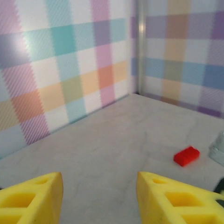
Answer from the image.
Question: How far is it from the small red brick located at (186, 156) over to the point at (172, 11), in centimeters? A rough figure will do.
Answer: 56 cm.

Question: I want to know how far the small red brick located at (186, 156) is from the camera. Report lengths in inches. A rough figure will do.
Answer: 19 in.

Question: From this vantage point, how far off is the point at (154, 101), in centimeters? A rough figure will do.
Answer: 83 cm.

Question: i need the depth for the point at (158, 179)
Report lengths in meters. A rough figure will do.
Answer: 0.08 m.

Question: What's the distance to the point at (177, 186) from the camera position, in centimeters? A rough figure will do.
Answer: 8 cm.

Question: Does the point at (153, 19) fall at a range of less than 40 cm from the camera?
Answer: Nope.

